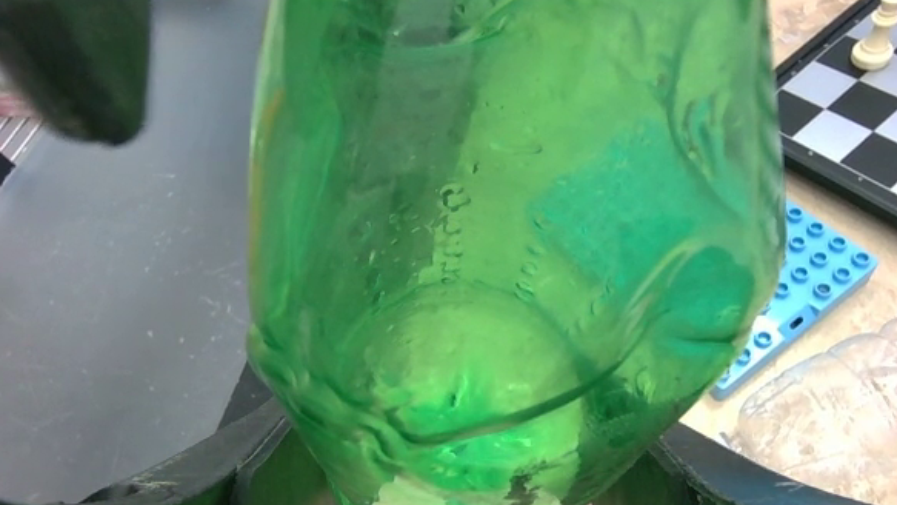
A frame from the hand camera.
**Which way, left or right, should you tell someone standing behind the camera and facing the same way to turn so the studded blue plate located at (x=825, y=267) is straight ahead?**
right

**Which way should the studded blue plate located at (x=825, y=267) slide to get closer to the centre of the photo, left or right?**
left

